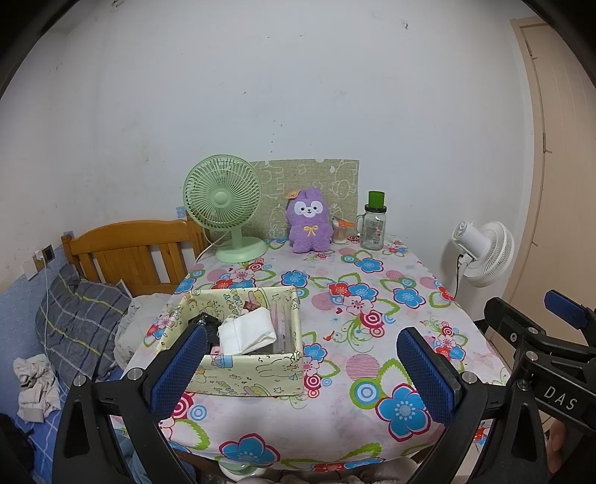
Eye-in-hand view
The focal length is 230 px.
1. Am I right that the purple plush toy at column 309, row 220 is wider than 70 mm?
yep
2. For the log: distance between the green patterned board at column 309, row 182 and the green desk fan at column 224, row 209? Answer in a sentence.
My estimate is 337 mm.
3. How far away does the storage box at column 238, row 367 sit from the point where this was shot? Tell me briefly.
248 mm from the camera.
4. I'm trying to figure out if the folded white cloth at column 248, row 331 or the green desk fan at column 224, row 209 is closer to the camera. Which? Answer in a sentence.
The folded white cloth sits closer.
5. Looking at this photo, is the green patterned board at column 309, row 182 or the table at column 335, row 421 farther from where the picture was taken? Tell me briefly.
The green patterned board.
